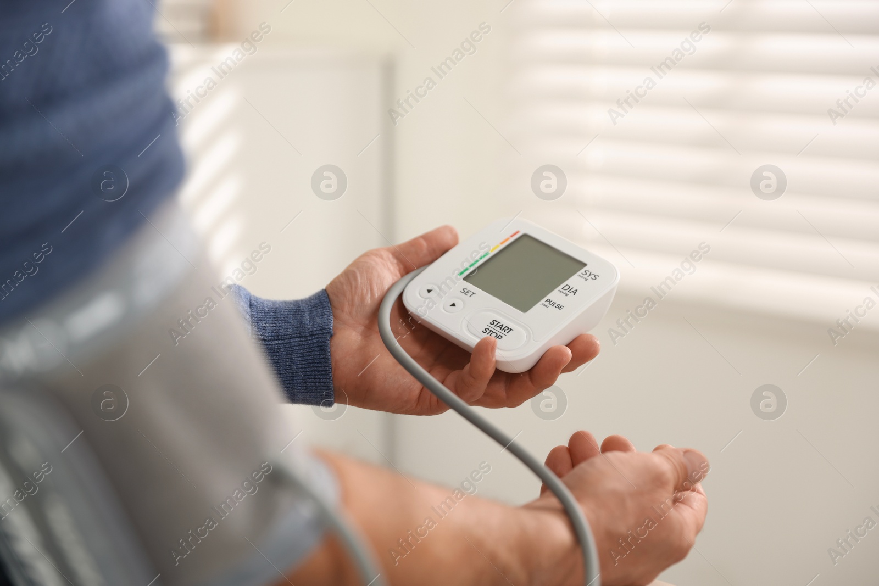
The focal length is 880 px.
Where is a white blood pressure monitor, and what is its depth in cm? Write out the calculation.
Position in the image: (513, 291)
Edge pixels: (402, 297), (615, 286)
Size in the image = √((615 - 402)² + (297 - 286)²) = 213 px
Physical size ≈ 12.4 cm
Depth = focal length × physical size / size in the image = 880 × 12.4 / 213 = 51.2 cm
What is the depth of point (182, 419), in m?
0.29
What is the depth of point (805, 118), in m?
0.72
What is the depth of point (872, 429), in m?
0.76
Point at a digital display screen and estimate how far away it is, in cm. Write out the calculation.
Position in the image: (524, 272)
Edge pixels: (465, 280), (584, 263)
Size in the image = √((584 - 465)² + (280 - 263)²) = 120 px
Physical size ≈ 7.2 cm
Depth = focal length × physical size / size in the image = 880 × 7.2 / 120 = 52.8 cm
